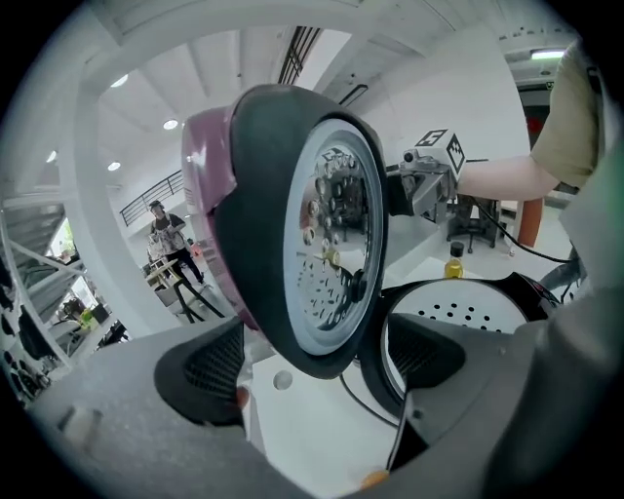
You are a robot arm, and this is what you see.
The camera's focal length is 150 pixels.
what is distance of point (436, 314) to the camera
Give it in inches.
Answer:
8.2in.
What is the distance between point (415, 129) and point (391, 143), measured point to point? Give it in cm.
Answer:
57.9cm.
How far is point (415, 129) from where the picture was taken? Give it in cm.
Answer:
170.8cm.
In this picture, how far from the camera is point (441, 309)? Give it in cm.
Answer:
21.1cm.
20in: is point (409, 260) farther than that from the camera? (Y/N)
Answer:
Y.
